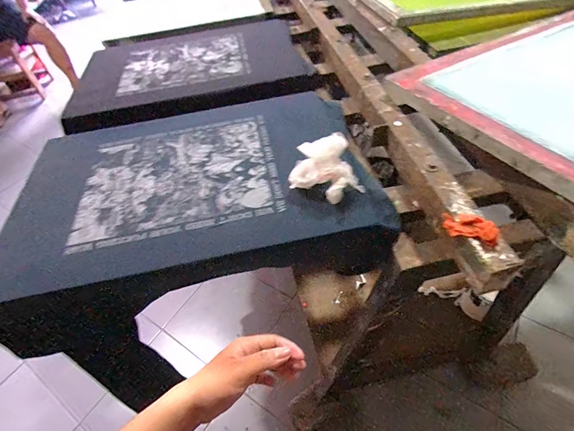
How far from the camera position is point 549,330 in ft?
4.224

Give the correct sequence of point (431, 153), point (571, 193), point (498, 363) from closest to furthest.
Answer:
point (571, 193), point (431, 153), point (498, 363)

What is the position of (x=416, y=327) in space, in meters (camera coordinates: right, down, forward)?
(0.427, 0.369, 1.076)

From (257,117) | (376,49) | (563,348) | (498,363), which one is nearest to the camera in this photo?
(257,117)

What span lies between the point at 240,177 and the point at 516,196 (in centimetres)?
43.1

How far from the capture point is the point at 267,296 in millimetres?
1445

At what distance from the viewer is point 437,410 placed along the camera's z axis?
3.373 ft

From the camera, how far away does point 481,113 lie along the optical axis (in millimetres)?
498

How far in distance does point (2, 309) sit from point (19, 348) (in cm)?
11.8

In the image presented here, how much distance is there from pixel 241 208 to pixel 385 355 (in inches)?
33.28

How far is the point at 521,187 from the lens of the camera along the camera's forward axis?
467 millimetres

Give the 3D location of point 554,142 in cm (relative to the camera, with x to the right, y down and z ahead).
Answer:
(39.3, -10.8, 47.5)

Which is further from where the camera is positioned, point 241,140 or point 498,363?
point 498,363

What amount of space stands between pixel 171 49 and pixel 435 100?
73.9 centimetres

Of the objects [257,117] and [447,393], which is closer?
[257,117]

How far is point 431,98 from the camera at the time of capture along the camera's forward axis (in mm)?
535

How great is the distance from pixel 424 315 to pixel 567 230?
72.9cm

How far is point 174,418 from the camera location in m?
0.293

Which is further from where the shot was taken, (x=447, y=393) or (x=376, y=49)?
(x=447, y=393)

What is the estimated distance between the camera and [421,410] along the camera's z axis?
3.399ft

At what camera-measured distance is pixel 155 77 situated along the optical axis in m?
0.819

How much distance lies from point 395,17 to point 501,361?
105.3 centimetres

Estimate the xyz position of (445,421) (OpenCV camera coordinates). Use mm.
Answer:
(494, 641, 1019)
